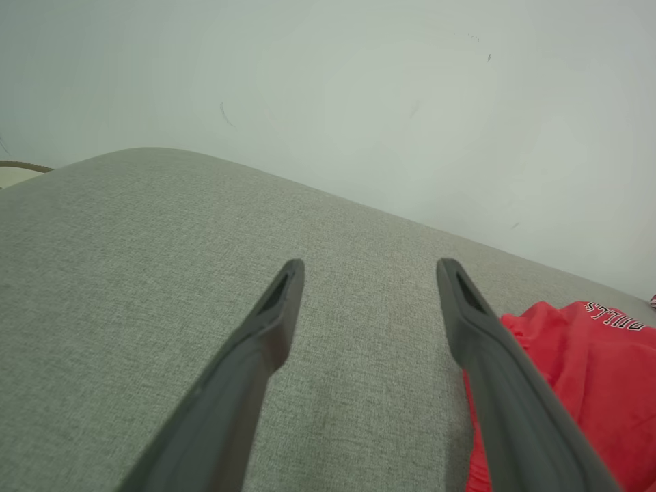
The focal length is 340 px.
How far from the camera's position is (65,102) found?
1.996ft

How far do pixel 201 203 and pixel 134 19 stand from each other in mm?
421

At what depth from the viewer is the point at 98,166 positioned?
0.365m

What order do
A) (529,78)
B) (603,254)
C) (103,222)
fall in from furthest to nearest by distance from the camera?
(603,254)
(529,78)
(103,222)

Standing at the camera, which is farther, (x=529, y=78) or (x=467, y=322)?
(x=529, y=78)

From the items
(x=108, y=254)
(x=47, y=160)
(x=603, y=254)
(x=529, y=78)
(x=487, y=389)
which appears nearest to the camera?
(x=487, y=389)

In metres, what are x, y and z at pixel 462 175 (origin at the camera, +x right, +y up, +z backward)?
(0.236, 0.125, -0.554)

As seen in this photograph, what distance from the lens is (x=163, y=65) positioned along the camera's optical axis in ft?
1.835

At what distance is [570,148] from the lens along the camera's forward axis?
1.656 ft

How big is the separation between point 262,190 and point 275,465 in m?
0.289

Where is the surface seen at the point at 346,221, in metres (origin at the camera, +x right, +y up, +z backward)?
(0.021, 0.027, -0.365)

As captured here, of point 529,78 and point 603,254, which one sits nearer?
point 529,78

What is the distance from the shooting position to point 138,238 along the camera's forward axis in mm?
259

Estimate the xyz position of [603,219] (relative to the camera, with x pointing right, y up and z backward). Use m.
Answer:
(0.508, 0.051, -0.541)

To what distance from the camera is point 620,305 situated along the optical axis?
0.377m

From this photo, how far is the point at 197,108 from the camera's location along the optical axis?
58.0cm

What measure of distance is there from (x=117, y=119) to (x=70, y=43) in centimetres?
12.9

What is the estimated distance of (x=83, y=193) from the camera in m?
0.305

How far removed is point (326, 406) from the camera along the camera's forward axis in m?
0.175

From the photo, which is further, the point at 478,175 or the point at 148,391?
the point at 478,175

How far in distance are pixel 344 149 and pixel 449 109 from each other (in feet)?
0.608

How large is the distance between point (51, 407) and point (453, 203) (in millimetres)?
572

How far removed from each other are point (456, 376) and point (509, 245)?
47.5 centimetres
